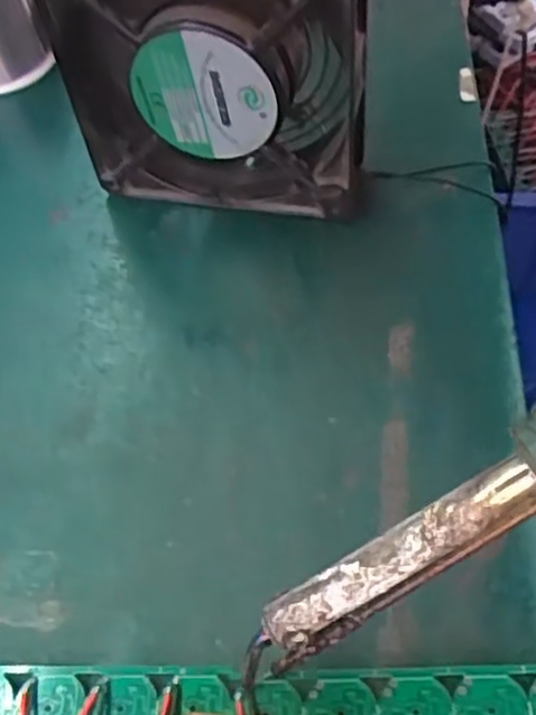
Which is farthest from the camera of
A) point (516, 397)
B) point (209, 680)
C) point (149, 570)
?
point (516, 397)

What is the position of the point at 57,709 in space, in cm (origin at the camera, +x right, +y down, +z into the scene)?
(-6.2, 10.5, 22.4)

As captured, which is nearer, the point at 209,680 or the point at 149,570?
the point at 209,680

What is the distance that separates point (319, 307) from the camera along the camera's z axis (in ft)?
1.025

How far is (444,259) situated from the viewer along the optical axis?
0.323m

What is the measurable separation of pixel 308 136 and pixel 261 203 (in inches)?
1.63

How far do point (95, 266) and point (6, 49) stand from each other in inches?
6.05

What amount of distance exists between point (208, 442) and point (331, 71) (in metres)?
0.166

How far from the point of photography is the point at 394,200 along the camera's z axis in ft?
1.093

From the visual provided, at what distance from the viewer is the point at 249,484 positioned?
0.890 feet

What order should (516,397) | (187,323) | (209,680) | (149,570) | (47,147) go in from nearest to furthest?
(209,680) → (149,570) → (516,397) → (187,323) → (47,147)

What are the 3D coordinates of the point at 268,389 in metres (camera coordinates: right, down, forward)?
(0.000, 0.012, 0.293)

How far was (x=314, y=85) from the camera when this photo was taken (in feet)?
1.081

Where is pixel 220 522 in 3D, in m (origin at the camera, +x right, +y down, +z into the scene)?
(-0.017, 0.058, 0.263)

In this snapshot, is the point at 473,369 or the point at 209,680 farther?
the point at 473,369

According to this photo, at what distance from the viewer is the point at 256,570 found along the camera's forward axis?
0.826 ft

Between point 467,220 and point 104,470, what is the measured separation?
0.189 meters

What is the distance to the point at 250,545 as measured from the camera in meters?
0.257

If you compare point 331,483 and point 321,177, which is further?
point 321,177

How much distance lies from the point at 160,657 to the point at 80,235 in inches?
7.56

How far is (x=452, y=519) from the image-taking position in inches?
7.59

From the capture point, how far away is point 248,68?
281mm

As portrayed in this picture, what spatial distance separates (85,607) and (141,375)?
0.091 metres
